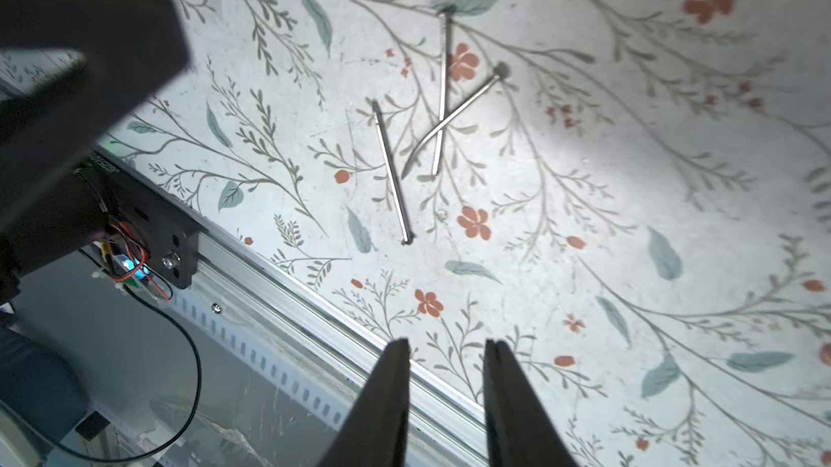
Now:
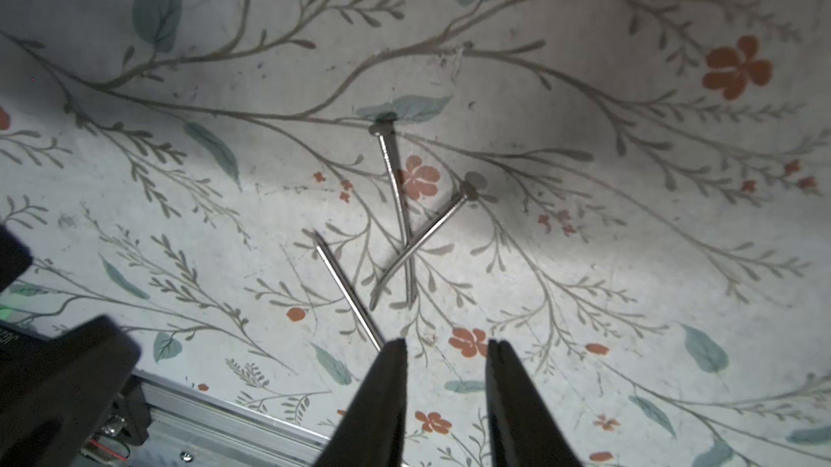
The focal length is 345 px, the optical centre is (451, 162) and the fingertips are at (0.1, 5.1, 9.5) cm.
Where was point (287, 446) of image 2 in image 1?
[300, 314]
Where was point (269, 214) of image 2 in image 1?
[344, 81]
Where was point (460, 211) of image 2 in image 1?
[488, 95]
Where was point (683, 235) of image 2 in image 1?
[657, 139]
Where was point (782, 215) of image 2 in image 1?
[735, 130]
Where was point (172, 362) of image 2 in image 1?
[231, 212]
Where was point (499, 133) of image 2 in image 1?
[529, 31]
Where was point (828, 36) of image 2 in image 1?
out of view
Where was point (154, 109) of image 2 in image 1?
out of view
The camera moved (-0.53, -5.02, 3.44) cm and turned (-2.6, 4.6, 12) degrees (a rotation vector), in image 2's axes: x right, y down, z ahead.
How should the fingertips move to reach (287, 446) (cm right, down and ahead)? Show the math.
In image 1: (300, 314)
Lens distortion: small
Without the rotation = (300, 314) rotated by (2.6, -4.6, -12) degrees = (304, 332)
Shift in y = 332 − 446 = -114 px
Pixels from centre = 332 − 162 = 170 px
Depth = (focal length × move down − pixels from centre × move ahead) / shift = (345 × (-5.02) − 170 × 3.44) / (-114) = (-1731.9 − 584.8) / (-114) = -2316.7 / (-114) = 20.3 cm
Right of the camera ≈ -9.7 cm
Down from the camera ≈ 15.7 cm
From the fingertips = (right, down, depth) − fingertips = (-9.7, 15.7, 20.3) − (0.1, 5.1, 9.5) = (-9.8, 10.6, 10.8) cm
Between the fingers? no
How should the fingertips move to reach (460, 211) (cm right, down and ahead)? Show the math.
In image 1: (488, 95)
Lens distortion: small
Without the rotation = (488, 95) rotated by (2.6, -4.6, -12) degrees = (444, 76)
Shift in y = 76 − 211 = -135 px
Pixels from centre = 76 − 162 = -86 px
Depth = (focal length × move down − pixels from centre × move ahead) / shift = (345 × (-5.02) − (-86) × 3.44) / (-135) = (-1731.9 − (-295.84)) / (-135) = -1436.06 / (-135) = 10.6 cm
Right of the camera = (x − centre x) × depth / focal length = (460 − 451) × 10.6 / 345 = 0.3 cm
Down from the camera = (y − centre y) × depth / focal length = (211 − 162) × 10.6 / 345 = 1.5 cm
From the fingertips = (right, down, depth) − fingertips = (0.3, 1.5, 10.6) − (0.1, 5.1, 9.5) = (0.2, -3.6, 1.1) cm
Between the fingers? no
